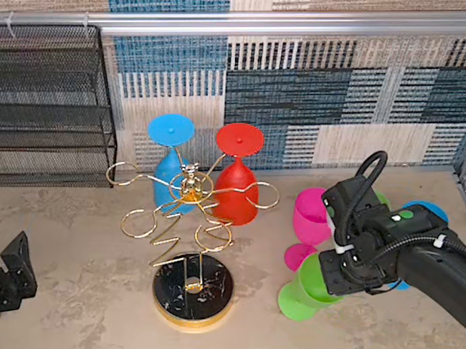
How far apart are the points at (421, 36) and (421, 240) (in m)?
0.596
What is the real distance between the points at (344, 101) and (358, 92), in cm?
3.4
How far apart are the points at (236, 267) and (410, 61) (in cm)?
52.6
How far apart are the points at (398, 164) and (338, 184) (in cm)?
64.3
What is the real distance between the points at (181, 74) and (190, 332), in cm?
50.0
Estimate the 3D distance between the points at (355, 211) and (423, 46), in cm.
53.6
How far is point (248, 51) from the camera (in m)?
1.038
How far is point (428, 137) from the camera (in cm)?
120.9
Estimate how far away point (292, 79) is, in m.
1.090
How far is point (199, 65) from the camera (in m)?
1.061
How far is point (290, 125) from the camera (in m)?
1.174
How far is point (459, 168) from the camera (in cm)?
125.3
